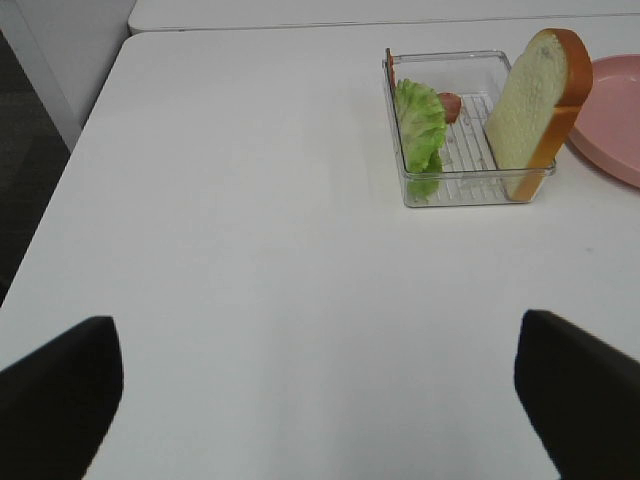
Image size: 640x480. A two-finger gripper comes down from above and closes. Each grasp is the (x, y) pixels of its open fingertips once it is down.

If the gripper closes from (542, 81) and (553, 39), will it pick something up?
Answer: No

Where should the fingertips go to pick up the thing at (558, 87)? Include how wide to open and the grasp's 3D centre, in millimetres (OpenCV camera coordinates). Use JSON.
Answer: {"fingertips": [[380, 118], [451, 117]], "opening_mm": 68, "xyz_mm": [95, -97, 480]}

